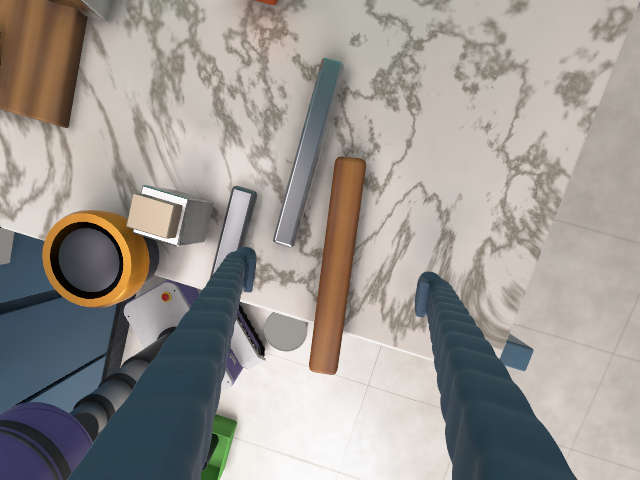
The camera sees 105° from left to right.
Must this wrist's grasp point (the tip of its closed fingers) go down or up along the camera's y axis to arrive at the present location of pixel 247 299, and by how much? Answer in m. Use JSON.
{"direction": "down", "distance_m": 0.039}

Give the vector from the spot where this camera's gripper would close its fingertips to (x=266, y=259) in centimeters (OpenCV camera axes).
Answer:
(-9.3, -1.9, 4.6)

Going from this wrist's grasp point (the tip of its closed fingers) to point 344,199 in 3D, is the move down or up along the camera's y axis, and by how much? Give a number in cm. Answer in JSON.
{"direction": "up", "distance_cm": 9.7}

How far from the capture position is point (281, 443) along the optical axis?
1.390 metres

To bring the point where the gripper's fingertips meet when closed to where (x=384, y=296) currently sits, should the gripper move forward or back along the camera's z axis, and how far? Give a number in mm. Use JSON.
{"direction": "forward", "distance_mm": 40}

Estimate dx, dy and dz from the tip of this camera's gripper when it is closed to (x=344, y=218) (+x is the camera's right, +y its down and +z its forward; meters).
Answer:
(0.013, -0.073, 0.010)

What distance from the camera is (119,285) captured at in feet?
0.985

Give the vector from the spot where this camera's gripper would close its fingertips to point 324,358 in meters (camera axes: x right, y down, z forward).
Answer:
(-0.012, 0.112, 0.028)

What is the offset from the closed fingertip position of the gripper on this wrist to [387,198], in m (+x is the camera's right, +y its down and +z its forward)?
(0.072, -0.102, 0.028)

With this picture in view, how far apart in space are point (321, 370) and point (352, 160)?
0.908ft

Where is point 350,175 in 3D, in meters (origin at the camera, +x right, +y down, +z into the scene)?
(0.038, -0.080, 0.304)

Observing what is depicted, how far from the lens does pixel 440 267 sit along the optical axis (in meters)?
0.330

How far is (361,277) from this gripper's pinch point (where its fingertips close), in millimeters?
56

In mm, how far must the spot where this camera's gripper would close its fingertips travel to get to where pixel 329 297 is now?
35

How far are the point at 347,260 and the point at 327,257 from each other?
0.026 meters

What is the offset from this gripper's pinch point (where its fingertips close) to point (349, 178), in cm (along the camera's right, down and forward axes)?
(1.9, -12.2, 0.5)

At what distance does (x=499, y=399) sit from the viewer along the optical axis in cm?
8.5

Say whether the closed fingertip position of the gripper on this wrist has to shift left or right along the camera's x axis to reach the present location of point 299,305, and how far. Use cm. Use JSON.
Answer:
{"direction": "left", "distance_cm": 4.7}

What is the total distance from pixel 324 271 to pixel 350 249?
4.4 centimetres

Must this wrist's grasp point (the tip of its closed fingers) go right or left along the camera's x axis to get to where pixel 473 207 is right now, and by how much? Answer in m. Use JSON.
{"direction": "right", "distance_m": 0.183}
